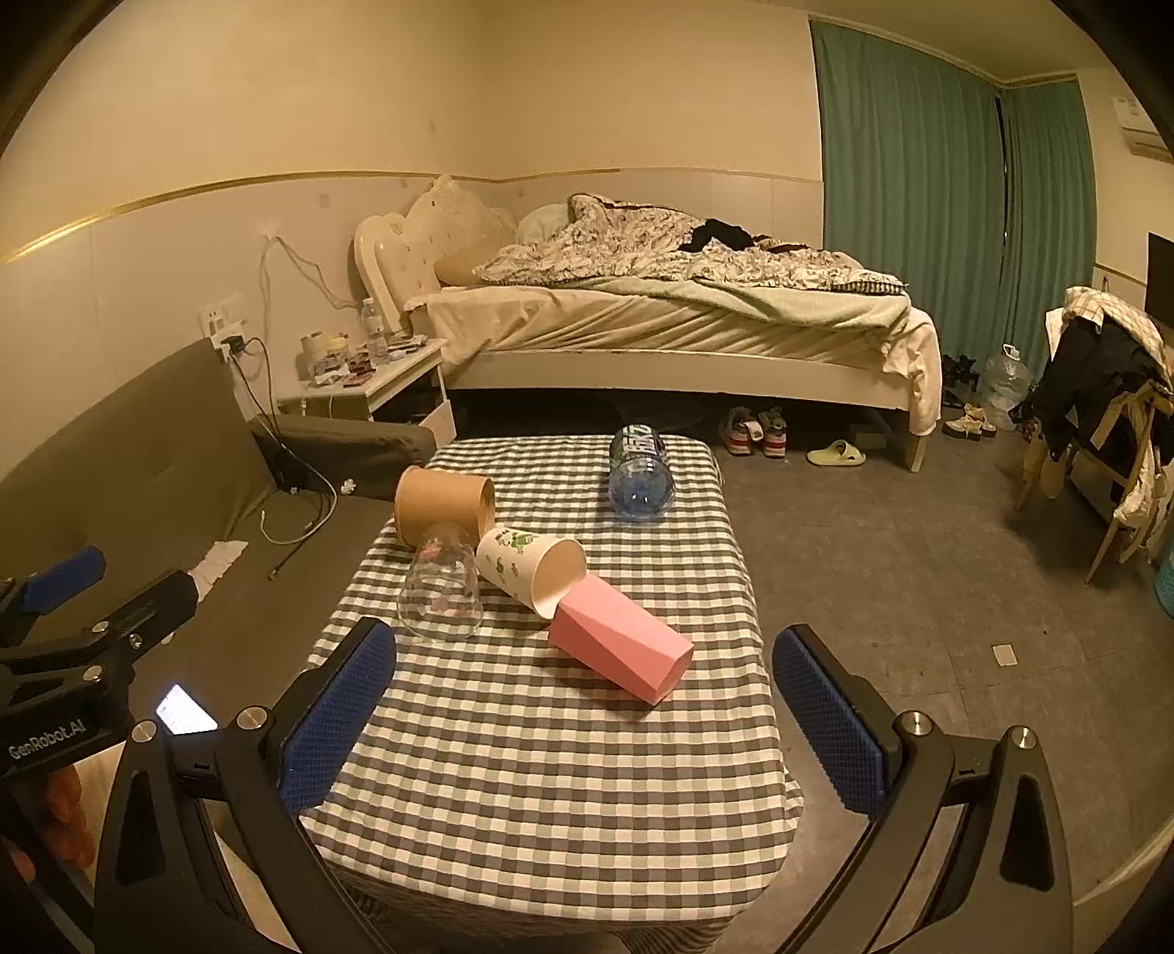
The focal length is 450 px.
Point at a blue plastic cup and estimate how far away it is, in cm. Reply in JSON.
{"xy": [639, 474], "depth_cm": 47.4}
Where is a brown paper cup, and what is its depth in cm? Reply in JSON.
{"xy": [443, 507], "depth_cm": 42.6}
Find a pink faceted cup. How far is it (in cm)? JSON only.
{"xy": [619, 646], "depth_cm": 29.9}
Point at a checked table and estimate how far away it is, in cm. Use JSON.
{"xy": [529, 771], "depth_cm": 26.8}
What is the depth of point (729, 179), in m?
2.202
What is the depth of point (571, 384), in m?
1.538
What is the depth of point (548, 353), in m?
1.496
